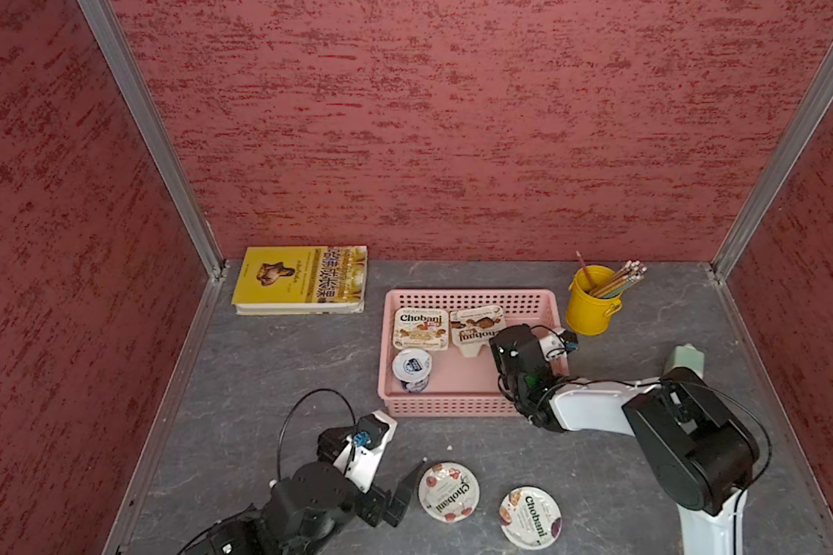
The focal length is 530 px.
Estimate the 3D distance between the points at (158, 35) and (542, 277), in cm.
85.6
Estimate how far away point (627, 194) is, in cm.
112.2
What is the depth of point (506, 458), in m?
0.932
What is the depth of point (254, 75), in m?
0.922
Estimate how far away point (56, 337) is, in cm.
76.3
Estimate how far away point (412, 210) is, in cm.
114.7
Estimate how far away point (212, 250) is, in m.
1.210
